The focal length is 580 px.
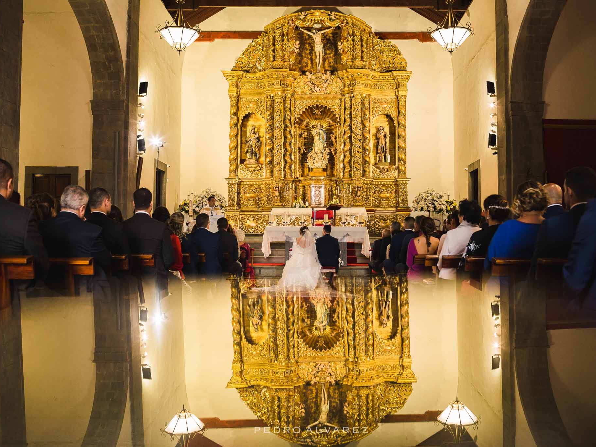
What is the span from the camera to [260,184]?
1695cm

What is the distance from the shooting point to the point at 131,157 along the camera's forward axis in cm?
1156

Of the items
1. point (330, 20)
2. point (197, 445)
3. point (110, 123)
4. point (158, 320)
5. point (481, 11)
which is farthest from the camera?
point (330, 20)

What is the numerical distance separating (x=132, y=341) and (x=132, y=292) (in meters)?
1.91

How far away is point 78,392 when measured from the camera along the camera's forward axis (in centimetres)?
162

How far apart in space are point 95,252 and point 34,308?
1598 millimetres

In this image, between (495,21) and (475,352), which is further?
(495,21)

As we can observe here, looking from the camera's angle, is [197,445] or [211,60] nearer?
[197,445]

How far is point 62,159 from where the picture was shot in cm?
1186

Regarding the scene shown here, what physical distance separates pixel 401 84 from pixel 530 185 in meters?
12.8

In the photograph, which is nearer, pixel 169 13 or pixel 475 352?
pixel 475 352

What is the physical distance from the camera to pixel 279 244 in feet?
47.9

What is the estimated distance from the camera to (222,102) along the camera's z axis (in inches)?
717

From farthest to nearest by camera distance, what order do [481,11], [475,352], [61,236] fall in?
[481,11], [61,236], [475,352]

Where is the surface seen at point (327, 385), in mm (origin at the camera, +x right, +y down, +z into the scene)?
(90, 484, 1726)

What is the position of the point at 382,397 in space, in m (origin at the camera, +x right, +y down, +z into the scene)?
(0.23, 0.48, 1.58)

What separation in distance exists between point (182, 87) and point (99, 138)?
7.19 m

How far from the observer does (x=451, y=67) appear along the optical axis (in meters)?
17.7

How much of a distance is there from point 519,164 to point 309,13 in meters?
8.73

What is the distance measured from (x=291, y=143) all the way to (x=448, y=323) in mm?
14264

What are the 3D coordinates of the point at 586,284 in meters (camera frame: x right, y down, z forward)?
(1.81, 0.38, 3.59)

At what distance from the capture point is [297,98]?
673 inches

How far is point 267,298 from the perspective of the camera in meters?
4.76
